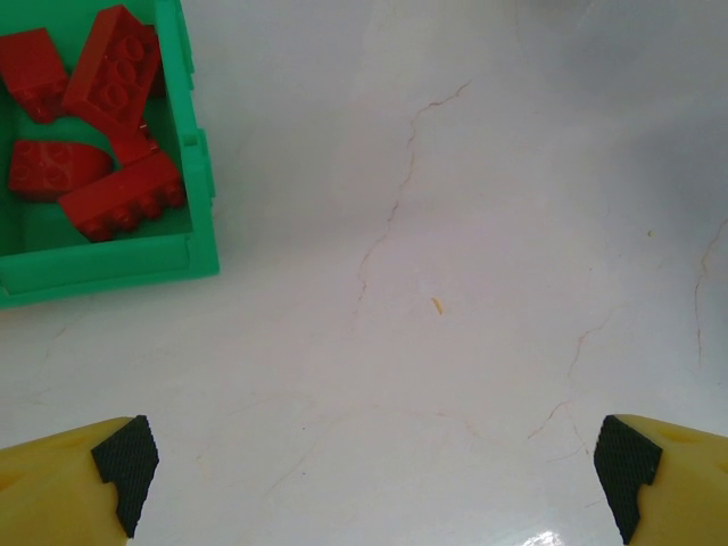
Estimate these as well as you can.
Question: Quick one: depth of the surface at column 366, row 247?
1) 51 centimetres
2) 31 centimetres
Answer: 2) 31 centimetres

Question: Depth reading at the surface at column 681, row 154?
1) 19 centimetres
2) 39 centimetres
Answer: 2) 39 centimetres

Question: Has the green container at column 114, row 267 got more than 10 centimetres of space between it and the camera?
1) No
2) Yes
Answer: 2) Yes

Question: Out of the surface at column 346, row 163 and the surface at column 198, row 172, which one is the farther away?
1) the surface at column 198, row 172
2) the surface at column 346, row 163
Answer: 2) the surface at column 346, row 163

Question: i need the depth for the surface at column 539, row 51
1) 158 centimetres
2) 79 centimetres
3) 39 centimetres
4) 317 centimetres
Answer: 3) 39 centimetres

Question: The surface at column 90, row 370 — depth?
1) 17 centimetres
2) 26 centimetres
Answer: 2) 26 centimetres

